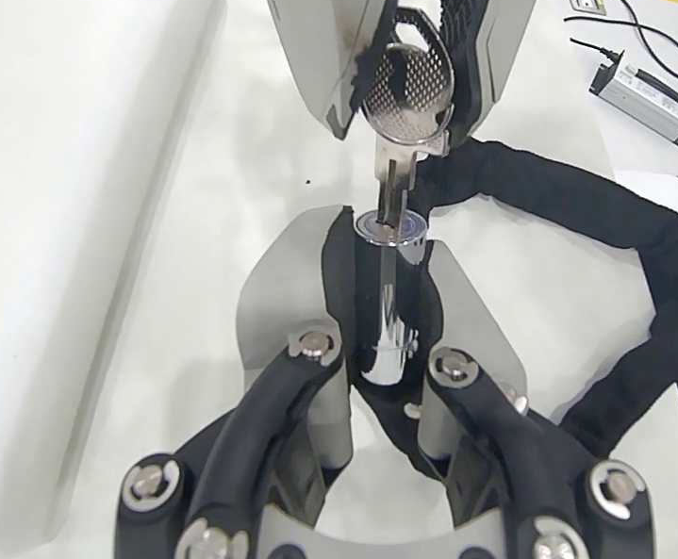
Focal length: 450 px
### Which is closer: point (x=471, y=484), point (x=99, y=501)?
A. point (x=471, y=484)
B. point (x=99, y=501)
A

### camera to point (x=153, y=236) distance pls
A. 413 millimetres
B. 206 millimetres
B

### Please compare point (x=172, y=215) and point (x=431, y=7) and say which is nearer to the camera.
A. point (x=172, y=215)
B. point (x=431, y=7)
A

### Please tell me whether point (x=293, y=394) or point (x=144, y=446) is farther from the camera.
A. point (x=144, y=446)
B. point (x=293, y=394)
A

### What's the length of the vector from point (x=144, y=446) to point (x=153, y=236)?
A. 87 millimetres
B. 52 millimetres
A

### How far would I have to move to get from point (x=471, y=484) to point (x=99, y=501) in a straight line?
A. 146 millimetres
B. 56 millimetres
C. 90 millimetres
A

